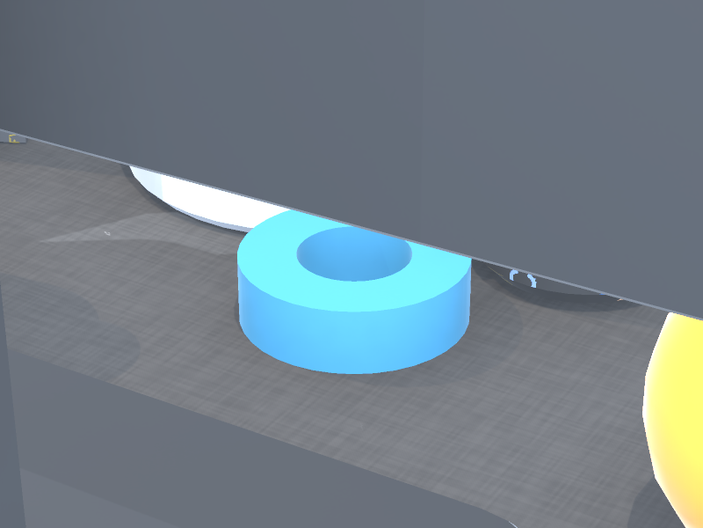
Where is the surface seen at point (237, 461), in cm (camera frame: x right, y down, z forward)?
(-2.7, 4.7, 44.0)

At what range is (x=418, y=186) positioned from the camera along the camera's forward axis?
0.933ft

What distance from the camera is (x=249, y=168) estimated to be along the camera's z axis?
301 mm

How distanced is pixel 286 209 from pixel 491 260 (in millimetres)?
273

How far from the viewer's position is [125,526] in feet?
1.369

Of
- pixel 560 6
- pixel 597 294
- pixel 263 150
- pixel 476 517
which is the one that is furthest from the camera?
pixel 597 294

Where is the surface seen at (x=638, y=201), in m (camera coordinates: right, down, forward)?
(0.041, -0.009, 0.265)

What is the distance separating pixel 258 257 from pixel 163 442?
0.262 feet

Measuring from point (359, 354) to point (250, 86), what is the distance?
0.204 meters

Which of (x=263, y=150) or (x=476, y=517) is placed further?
(x=476, y=517)

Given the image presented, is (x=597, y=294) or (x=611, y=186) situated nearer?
(x=611, y=186)

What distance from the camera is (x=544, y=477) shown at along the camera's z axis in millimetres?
451

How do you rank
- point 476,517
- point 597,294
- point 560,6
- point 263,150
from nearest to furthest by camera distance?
point 560,6 < point 263,150 < point 476,517 < point 597,294

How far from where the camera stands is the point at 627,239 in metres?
0.269

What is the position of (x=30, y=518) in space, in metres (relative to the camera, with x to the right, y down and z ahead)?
(-0.073, 0.058, 0.420)

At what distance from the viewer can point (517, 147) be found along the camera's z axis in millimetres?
272

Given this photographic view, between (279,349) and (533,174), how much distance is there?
0.232 m

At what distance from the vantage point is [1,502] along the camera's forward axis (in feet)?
1.175

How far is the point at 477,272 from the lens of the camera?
0.542 meters

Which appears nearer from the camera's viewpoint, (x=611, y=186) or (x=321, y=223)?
(x=611, y=186)

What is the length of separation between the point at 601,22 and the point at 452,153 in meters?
0.034

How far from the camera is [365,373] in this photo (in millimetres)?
493
